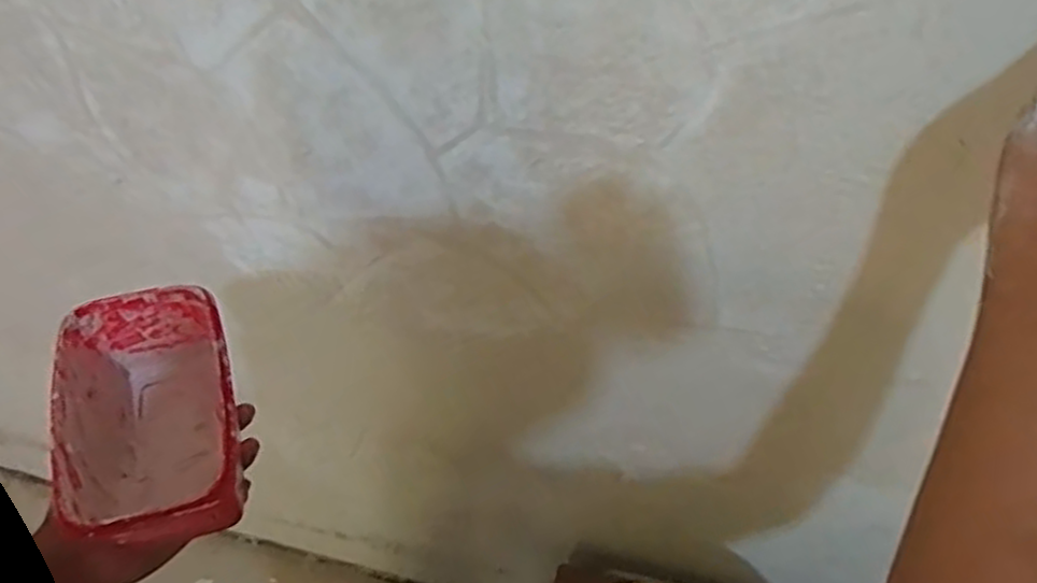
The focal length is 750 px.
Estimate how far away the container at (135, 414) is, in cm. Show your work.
Edges: (145, 289), (145, 542)
Physical size ≈ 16.7 cm
Size in pixels = 542 - 289 = 253 px
Depth = focal length · physical size / size in pixels = 750 · 16.7 / 253 = 49.5 cm
